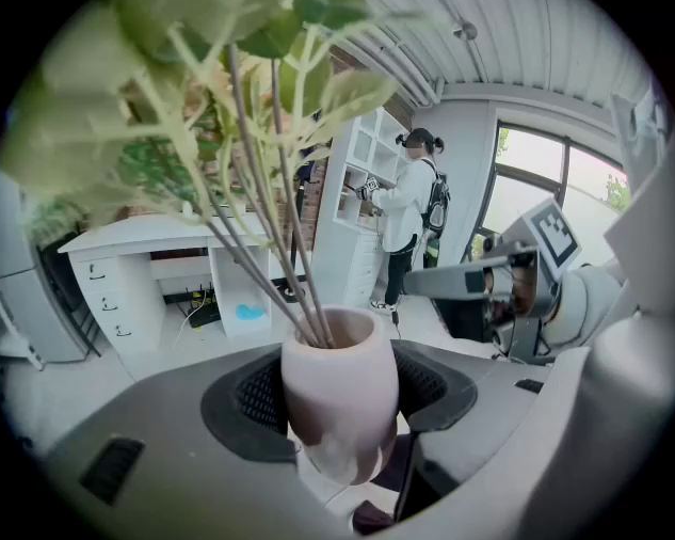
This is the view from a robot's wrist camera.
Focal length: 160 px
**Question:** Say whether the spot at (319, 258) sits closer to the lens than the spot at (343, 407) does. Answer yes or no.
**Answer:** no

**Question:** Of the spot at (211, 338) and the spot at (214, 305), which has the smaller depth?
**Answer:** the spot at (211, 338)

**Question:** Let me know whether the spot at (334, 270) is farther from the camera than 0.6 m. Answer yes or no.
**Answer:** yes

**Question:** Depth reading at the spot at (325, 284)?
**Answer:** 1.60 m

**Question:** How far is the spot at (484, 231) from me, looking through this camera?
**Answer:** 1.64 m

